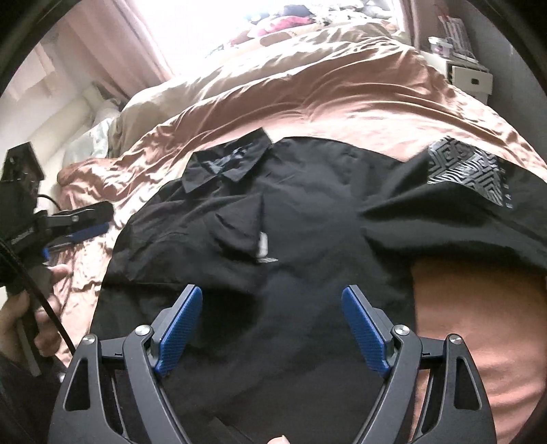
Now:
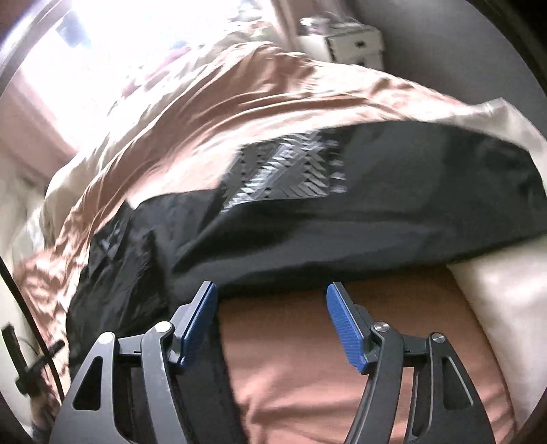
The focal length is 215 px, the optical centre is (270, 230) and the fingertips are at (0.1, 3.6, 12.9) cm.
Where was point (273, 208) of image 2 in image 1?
[475, 197]
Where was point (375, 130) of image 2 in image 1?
[525, 175]
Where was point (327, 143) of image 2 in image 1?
[500, 168]
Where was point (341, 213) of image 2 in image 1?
[509, 222]
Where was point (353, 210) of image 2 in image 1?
[517, 223]
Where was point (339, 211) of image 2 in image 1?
[509, 219]
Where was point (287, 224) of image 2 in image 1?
[480, 214]
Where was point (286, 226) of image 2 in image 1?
[480, 215]
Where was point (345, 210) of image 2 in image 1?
[512, 220]
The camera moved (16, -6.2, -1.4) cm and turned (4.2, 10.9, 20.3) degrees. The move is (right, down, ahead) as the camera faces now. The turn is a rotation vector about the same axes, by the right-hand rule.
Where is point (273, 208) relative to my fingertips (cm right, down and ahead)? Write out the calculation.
Match in image 1: (475, 197)
Lens distortion: too large to triangulate
Depth ~ 18.1 cm
Right of the camera = (x - centre x) * depth / focal length = (273 - 270) * 18.1 / 215 = 0.3 cm
Down from the camera = (y - centre y) * depth / focal length = (208 - 230) * 18.1 / 215 = -1.9 cm
From the fingertips = (right, down, depth) - fingertips = (0.3, -1.9, 18.1) - (0.1, 3.6, 12.9) = (0.2, -5.5, 5.2) cm
Between the fingers? no
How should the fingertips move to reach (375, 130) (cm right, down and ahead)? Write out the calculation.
Match in image 1: (525, 175)
Lens distortion: too large to triangulate
Depth ~ 16.9 cm
Right of the camera ~ 9.8 cm
Down from the camera ~ -9.3 cm
From the fingertips = (right, down, depth) - fingertips = (9.8, -9.3, 16.9) - (0.1, 3.6, 12.9) = (9.7, -12.9, 4.0) cm
Between the fingers? no
